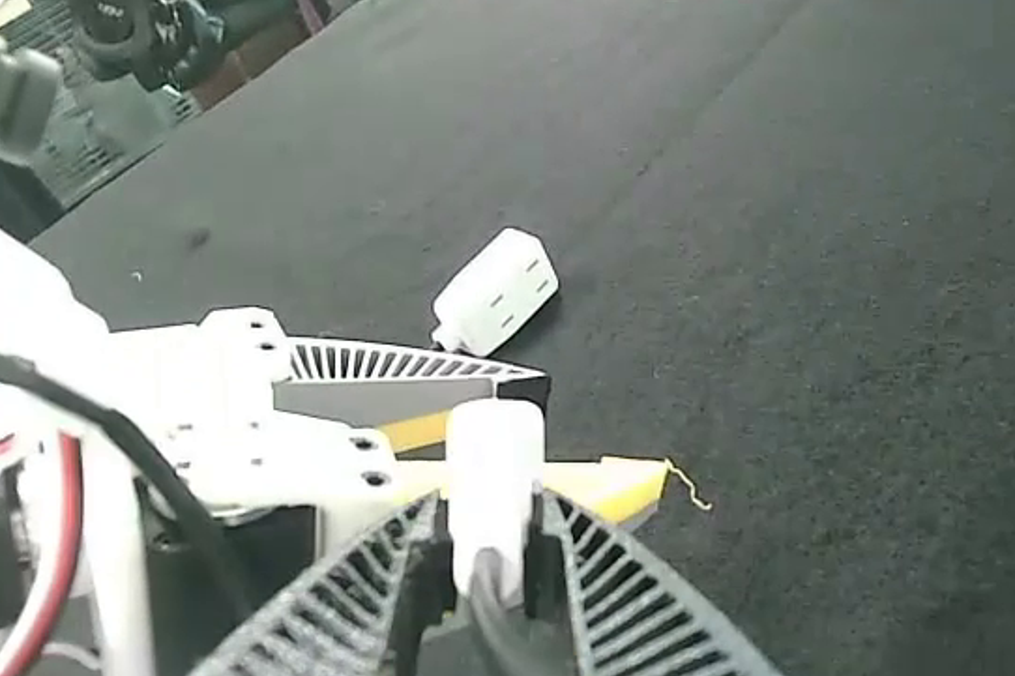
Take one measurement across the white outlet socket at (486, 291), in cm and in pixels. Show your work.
Real span ≈ 3.3 cm
Opposite edges: (462, 267), (522, 327)
Span in pixels = sqrt((522 - 462)^2 + (327 - 267)^2) = 85 px
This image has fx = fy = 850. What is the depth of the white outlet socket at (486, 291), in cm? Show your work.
Distance from the camera = focal length * real span / span in pixels = 850 * 3.3 / 85 = 33.0 cm
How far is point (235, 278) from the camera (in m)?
0.44
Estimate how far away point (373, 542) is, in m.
0.11
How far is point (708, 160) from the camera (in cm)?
36.5
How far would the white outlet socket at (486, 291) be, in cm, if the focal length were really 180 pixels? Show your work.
Distance from the camera = focal length * real span / span in pixels = 180 * 3.3 / 85 = 7.0 cm
